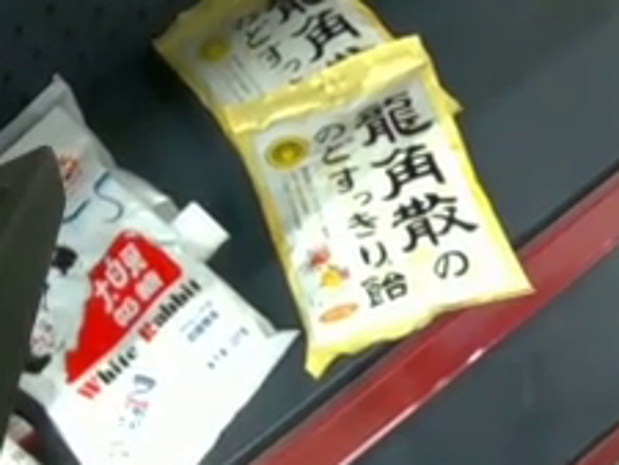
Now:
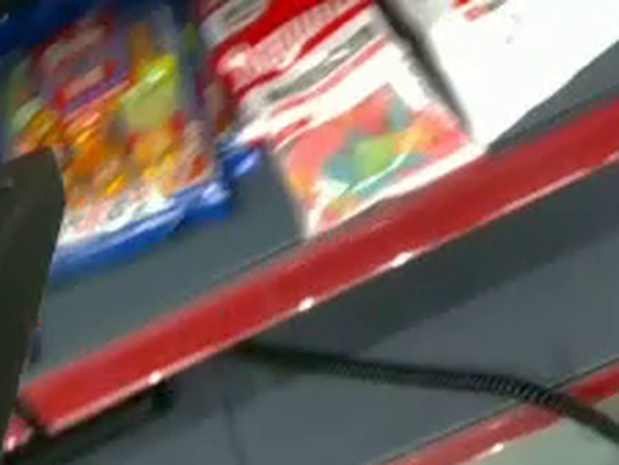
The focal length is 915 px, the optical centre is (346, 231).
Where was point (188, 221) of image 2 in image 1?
out of view
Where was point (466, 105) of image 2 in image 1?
out of view
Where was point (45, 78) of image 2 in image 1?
out of view
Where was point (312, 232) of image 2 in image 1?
out of view
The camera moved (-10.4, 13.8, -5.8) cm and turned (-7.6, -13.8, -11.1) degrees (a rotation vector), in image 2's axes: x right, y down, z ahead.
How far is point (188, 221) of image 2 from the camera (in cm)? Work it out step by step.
In image 1: out of view, so can't triangulate
Depth: about 61.9 cm
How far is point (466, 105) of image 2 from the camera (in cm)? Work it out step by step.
In image 1: out of view, so can't triangulate
Depth: about 58.4 cm
